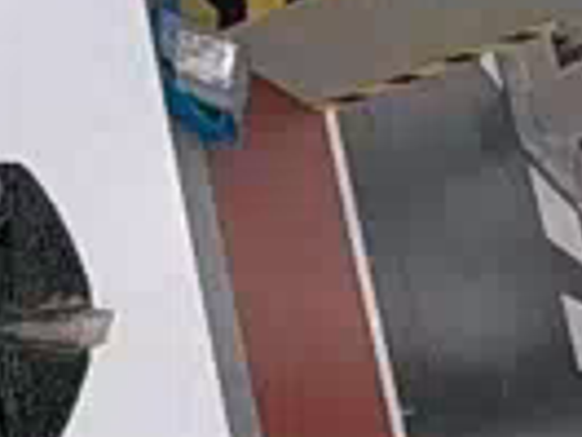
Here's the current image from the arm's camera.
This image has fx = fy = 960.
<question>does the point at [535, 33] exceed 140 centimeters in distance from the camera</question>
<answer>Yes.</answer>
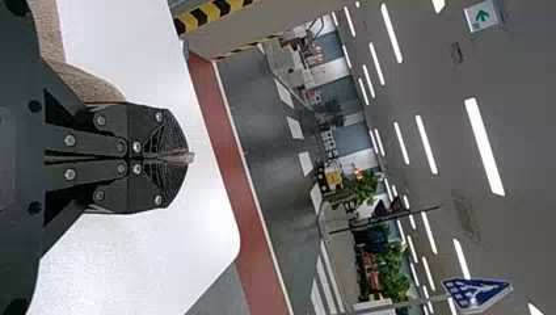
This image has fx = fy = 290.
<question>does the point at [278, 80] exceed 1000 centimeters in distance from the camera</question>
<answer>No.</answer>
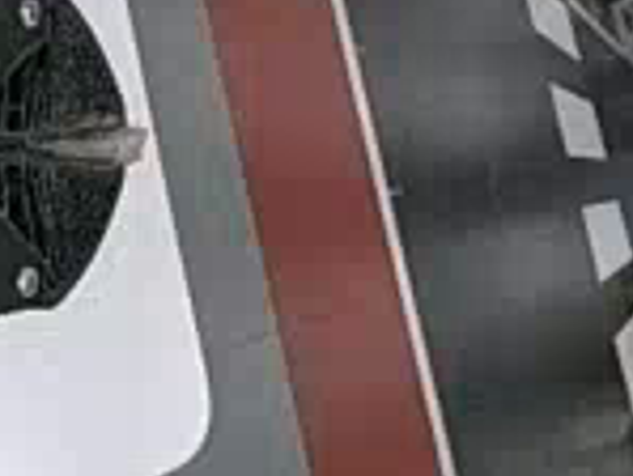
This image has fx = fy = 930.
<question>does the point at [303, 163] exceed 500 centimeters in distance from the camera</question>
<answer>No.</answer>
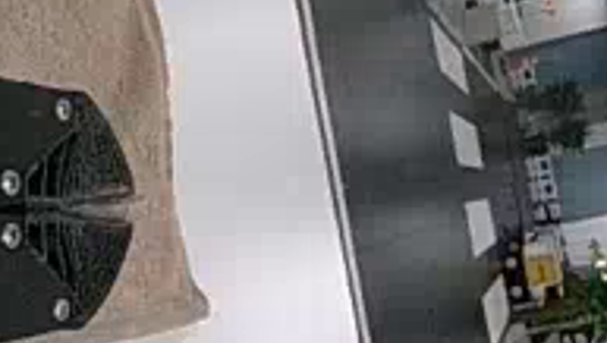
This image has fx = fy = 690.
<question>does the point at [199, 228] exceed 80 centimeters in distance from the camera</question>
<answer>No.</answer>
